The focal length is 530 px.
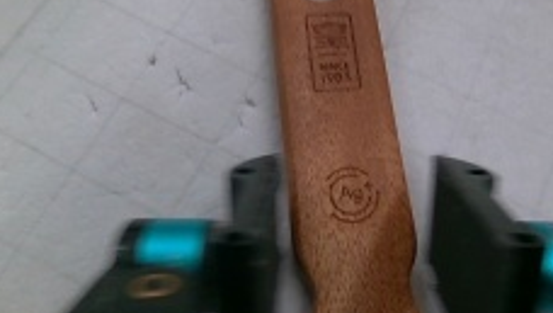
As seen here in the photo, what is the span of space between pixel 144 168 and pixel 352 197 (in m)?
0.05

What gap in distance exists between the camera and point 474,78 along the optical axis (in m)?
0.13

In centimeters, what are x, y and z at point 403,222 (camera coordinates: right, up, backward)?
(2.3, -1.2, -9.1)

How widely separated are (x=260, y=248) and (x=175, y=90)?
0.07 meters

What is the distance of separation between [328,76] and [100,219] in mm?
56

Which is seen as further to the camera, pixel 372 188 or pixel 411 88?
pixel 411 88

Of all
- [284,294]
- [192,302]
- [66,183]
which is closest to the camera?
[192,302]

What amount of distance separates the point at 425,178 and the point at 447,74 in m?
0.03

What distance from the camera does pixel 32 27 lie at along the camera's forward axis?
5.10 inches

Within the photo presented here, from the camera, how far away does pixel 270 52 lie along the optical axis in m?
0.13

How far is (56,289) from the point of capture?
10.8cm

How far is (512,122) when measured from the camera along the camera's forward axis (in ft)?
0.41

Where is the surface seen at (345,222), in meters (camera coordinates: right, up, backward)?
(0.012, -0.011, -0.091)

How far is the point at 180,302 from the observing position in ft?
0.20

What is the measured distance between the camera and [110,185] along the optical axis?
0.12 m

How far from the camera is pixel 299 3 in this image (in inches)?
4.91

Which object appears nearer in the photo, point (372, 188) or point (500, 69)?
point (372, 188)

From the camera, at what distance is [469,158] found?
0.12m

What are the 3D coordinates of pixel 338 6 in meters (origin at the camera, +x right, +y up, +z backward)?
(0.014, 0.034, -0.119)

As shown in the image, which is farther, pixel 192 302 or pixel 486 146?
pixel 486 146

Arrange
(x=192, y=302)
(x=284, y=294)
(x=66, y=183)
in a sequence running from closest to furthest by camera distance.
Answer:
(x=192, y=302), (x=284, y=294), (x=66, y=183)

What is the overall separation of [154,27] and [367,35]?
0.05 meters

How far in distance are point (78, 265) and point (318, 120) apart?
58 mm
